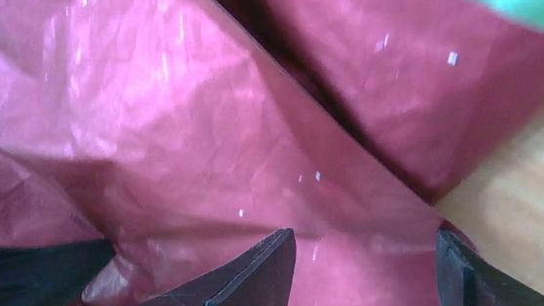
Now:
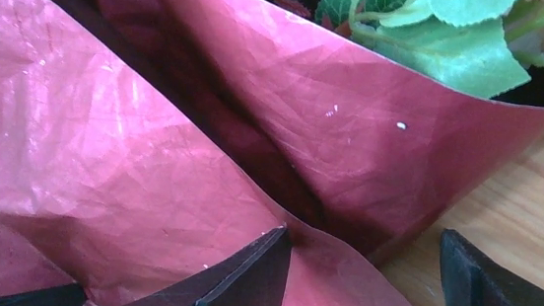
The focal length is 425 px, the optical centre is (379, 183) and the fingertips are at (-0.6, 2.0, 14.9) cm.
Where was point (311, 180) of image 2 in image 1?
[356, 118]
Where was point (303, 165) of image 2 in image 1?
[349, 101]
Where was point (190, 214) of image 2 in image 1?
[229, 158]
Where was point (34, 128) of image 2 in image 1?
[74, 70]
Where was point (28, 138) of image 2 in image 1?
[68, 81]
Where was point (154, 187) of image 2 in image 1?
[195, 128]
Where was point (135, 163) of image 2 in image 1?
[178, 103]
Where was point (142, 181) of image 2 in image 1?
[184, 122]
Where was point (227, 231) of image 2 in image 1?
[263, 176]
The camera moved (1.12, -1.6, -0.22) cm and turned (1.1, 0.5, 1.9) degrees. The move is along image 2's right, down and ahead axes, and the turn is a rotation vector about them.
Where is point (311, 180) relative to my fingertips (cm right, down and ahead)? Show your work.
Same point in image 1: (356, 118)
Lens distortion: small
Without the rotation = (356, 118) rotated by (-1.1, -0.5, -1.9) degrees = (350, 127)
Disparity in y = 127 − 180 = -53 px
Pixels from centre = 127 − 183 = -56 px
Depth = (focal length × move down − pixels from centre × move ahead) / disparity = (425 × (-1.6) − (-56) × (-0.22)) / (-53) = (-680 − 12.32) / (-53) = -692.32 / (-53) = 13.1 cm
Right of the camera = (x − centre x) × depth / focal length = (311 − 379) × 13.1 / 425 = -2.1 cm
Down from the camera = (y − centre y) × depth / focal length = (180 − 183) × 13.1 / 425 = -0.1 cm
Offset = (right, down, depth) − fingertips = (-2.1, -0.1, 13.1) − (-0.6, 2.0, 14.9) = (-1.5, -2.1, -1.8) cm
Is that point where the fingertips would close? no
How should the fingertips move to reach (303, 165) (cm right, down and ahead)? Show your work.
Same point in image 1: (349, 101)
Lens distortion: small
Without the rotation = (349, 101) rotated by (-1.1, -0.5, -1.9) degrees = (343, 110)
Disparity in y = 110 − 165 = -55 px
Pixels from centre = 110 − 183 = -73 px
Depth = (focal length × move down − pixels from centre × move ahead) / disparity = (425 × (-1.6) − (-73) × (-0.22)) / (-55) = (-680 − 16.06) / (-55) = -696.06 / (-55) = 12.7 cm
Right of the camera = (x − centre x) × depth / focal length = (303 − 379) × 12.7 / 425 = -2.3 cm
Down from the camera = (y − centre y) × depth / focal length = (165 − 183) × 12.7 / 425 = -0.5 cm
Offset = (right, down, depth) − fingertips = (-2.3, -0.5, 12.7) − (-0.6, 2.0, 14.9) = (-1.7, -2.5, -2.2) cm
Is that point where the fingertips would close? no
